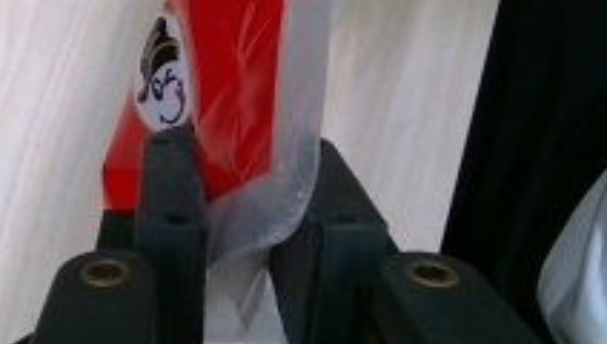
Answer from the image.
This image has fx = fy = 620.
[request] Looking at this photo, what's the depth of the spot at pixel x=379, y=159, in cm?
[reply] 34.9 cm.
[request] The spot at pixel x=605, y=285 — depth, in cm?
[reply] 37.6 cm.
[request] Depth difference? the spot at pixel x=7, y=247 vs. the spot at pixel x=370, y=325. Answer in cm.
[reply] 22.2 cm.
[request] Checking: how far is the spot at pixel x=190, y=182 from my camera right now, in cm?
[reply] 9.6 cm.
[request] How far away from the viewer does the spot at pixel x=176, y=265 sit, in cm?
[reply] 8.3 cm.
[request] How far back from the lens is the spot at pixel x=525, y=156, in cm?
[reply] 43.8 cm.
